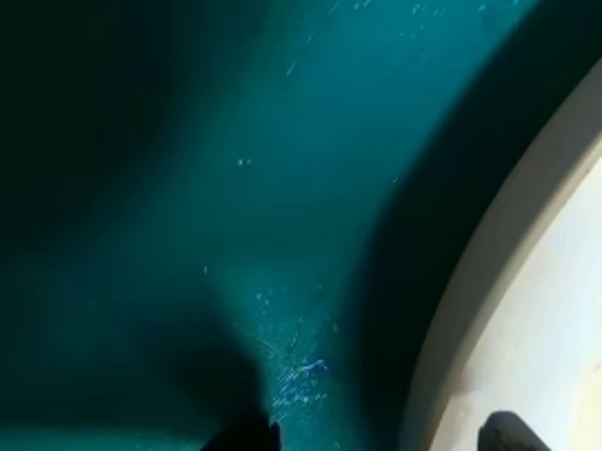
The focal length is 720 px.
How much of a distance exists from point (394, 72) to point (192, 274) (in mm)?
34

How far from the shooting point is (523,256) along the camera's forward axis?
0.09 meters

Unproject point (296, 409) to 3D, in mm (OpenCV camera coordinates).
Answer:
(0, 26, 102)

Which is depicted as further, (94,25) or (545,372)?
(545,372)

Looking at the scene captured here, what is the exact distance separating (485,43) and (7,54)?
0.168ft

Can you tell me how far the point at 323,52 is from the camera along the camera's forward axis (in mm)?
80

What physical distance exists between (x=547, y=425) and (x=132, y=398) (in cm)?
6.0

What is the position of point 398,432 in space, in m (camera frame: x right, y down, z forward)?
(0.015, 0.031, 0.108)

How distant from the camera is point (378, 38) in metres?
0.08

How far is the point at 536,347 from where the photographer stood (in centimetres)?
9.9

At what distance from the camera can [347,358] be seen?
0.325 feet

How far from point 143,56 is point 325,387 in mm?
51

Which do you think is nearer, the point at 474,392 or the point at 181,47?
the point at 181,47

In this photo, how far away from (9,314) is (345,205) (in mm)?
41

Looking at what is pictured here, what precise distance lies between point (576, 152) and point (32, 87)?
0.06 m

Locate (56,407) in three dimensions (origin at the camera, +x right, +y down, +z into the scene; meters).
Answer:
(-0.030, 0.022, 0.094)

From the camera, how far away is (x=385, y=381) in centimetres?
10.2

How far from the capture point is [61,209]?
0.270 ft

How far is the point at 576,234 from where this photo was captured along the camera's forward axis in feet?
0.30

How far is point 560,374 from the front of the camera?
103 mm

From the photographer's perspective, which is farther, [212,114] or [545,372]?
[545,372]
